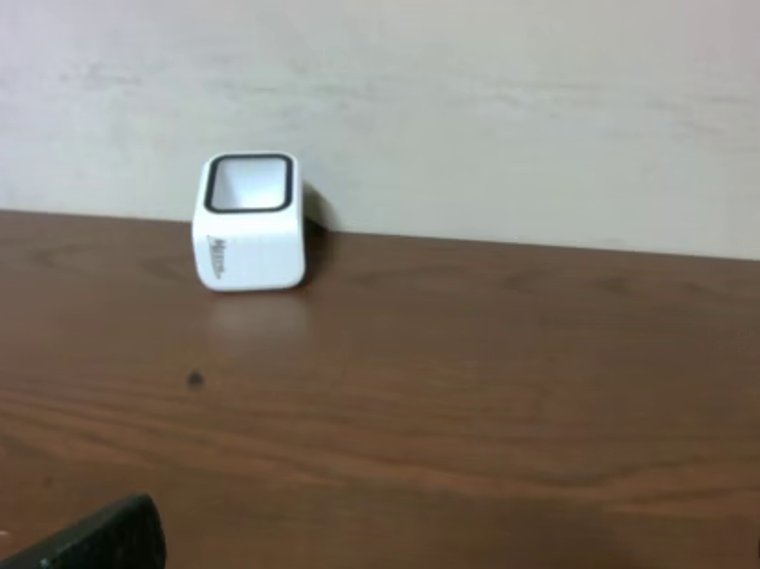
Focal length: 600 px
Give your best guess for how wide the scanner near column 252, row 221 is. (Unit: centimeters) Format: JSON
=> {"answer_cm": 8.5}
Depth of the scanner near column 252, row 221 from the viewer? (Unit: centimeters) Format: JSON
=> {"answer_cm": 47.6}
